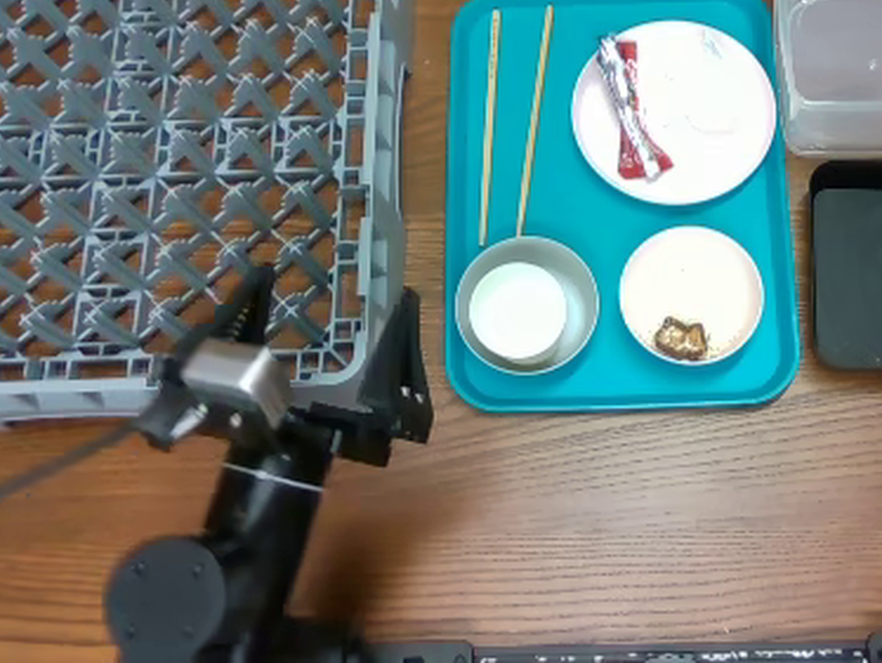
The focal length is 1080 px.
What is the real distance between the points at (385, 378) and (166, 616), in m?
0.155
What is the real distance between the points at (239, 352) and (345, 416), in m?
0.087
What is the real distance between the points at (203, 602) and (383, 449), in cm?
14.3
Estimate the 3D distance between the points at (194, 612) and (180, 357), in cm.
16.2
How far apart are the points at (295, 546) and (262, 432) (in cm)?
6.5
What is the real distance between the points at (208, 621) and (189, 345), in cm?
17.4
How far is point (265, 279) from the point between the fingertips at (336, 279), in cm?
4.9
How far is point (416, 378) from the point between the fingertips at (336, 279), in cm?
7.7
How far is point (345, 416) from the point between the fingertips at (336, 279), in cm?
8.0
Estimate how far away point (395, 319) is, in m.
0.603
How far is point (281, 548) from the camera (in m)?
0.577
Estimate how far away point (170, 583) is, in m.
0.497
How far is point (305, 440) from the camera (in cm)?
57.4
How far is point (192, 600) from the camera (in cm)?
49.5
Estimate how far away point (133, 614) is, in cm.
49.4
